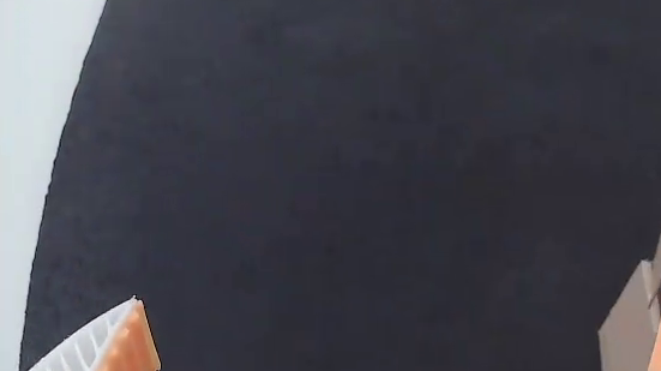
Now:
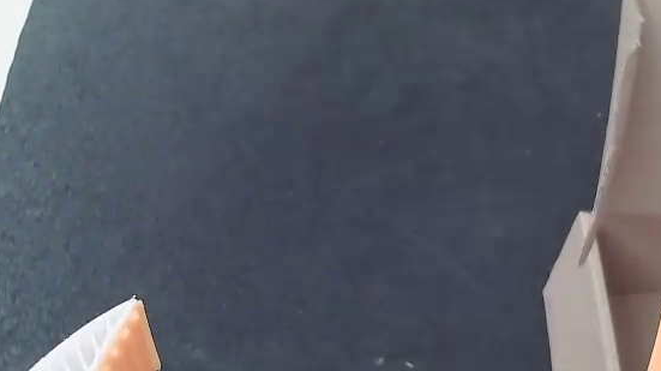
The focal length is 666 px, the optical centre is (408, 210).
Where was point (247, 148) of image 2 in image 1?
[321, 187]
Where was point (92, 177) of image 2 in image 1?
[165, 206]
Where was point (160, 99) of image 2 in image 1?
[232, 134]
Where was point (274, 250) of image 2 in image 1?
[348, 286]
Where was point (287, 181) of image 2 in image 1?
[360, 222]
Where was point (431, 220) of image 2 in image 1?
[497, 264]
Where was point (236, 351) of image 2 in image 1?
out of view
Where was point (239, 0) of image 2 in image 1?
[309, 42]
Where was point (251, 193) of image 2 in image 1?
[325, 231]
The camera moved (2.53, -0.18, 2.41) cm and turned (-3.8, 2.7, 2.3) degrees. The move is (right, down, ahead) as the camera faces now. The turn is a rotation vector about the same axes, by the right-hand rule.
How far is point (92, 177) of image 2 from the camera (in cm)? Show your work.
Same point in image 1: (165, 206)
Lens distortion: too large to triangulate
Estimated depth ≈ 42.7 cm
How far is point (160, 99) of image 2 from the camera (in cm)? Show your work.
Same point in image 1: (232, 134)
Lens distortion: too large to triangulate
Estimated depth ≈ 47.3 cm
